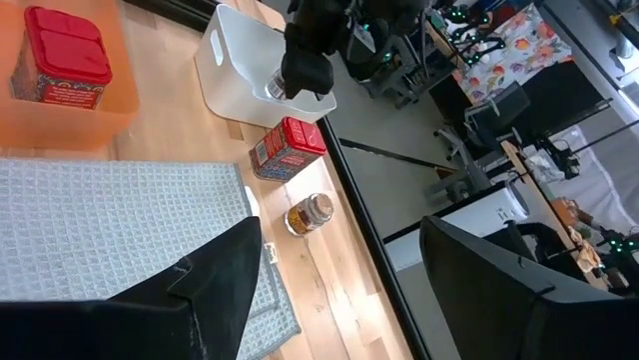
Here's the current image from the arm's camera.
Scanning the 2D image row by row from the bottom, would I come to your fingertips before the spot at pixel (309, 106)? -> Yes.
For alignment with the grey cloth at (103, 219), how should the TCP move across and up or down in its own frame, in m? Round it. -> Shift 0.19 m to the left and 0.07 m down.
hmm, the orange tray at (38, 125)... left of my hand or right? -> Pretty sure it's left.
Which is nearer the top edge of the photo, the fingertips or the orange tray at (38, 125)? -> The orange tray at (38, 125) is nearer the top of the photo than the fingertips.
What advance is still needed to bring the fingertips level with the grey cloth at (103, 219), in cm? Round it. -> 15 cm along the approach axis.
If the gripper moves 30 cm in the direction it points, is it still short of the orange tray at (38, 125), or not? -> No.
